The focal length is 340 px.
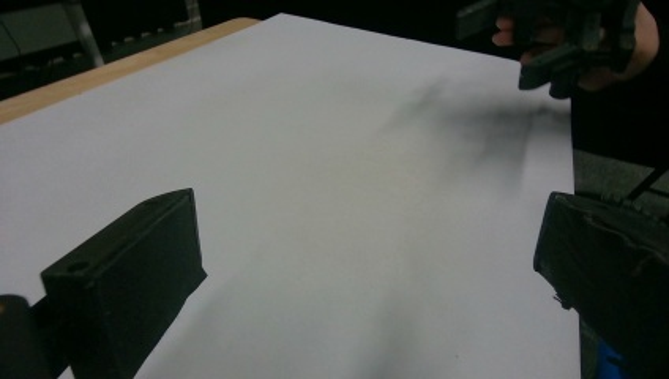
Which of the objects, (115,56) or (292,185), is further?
(115,56)

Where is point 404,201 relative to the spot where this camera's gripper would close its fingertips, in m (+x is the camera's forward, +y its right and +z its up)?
(0.165, 0.047, -0.002)

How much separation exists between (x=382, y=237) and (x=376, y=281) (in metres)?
0.038

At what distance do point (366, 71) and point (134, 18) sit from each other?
88.57 inches

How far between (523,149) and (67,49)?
2257 mm

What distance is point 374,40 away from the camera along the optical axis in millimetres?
563

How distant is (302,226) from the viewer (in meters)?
0.252

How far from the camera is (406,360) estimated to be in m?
0.184

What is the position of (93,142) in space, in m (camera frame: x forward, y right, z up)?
(0.314, -0.223, 0.043)

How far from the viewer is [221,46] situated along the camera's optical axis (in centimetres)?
50.7

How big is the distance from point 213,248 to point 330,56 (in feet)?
1.205

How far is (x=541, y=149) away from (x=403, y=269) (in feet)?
0.735

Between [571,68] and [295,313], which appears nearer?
[295,313]

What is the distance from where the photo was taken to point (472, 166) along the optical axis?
319 millimetres

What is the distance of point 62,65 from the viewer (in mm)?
1748

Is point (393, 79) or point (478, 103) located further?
point (393, 79)

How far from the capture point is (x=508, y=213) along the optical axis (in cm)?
27.3

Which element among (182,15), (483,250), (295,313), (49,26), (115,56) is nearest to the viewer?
(295,313)

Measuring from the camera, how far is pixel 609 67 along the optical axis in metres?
0.253

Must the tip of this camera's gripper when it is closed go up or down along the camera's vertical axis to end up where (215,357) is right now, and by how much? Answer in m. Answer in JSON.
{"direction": "down", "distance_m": 0.081}

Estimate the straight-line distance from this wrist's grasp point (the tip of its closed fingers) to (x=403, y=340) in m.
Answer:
0.114

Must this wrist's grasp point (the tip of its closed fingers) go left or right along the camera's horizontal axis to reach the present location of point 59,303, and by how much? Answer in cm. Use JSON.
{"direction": "left", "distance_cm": 5.6}

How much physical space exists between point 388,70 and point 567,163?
0.251 metres

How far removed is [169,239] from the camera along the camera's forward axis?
77 mm

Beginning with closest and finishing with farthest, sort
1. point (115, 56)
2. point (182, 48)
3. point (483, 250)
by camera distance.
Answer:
point (483, 250) → point (182, 48) → point (115, 56)

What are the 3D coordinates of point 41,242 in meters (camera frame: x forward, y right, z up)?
(0.228, -0.196, -0.035)

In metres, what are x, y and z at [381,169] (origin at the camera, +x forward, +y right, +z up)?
(0.307, 0.041, 0.018)
